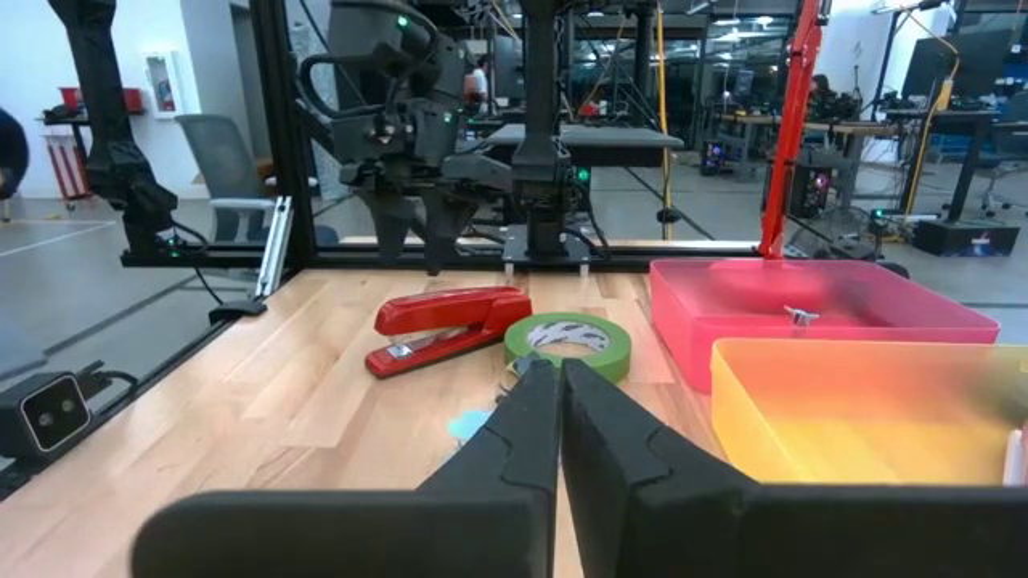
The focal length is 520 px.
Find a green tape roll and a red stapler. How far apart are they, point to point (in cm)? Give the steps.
Green tape roll: pixel (551, 328), depth ≈ 53.5 cm
Red stapler: pixel (476, 313), depth ≈ 51.9 cm
Difference across the image ≈ 7.8 cm
Depth difference = 53.5 - 51.9 = 1.6 cm
Straight-line distance = √(difference across the image² + depth difference²) = √(7.8² + 1.6²) = 8.0 cm
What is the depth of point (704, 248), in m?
0.823
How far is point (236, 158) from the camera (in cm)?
234.8
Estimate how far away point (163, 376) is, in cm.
47.8
